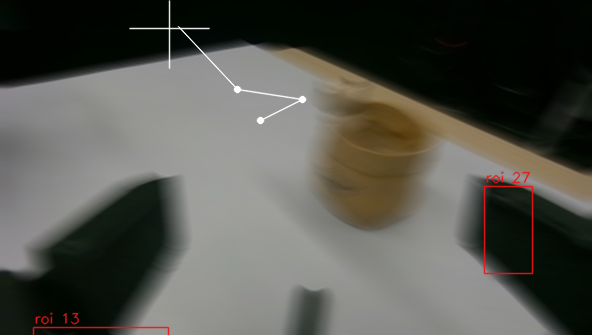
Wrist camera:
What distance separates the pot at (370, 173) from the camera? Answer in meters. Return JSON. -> {"result_m": 0.210}
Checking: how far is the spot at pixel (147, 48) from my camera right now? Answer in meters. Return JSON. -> {"result_m": 0.740}
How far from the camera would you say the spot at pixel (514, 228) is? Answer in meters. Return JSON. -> {"result_m": 0.073}
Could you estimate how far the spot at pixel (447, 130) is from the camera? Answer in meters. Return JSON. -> {"result_m": 0.409}
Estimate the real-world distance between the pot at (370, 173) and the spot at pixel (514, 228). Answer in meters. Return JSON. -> {"result_m": 0.137}
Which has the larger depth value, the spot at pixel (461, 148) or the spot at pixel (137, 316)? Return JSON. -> {"result": "spot at pixel (461, 148)"}
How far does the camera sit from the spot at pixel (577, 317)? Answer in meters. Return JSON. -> {"result_m": 0.061}
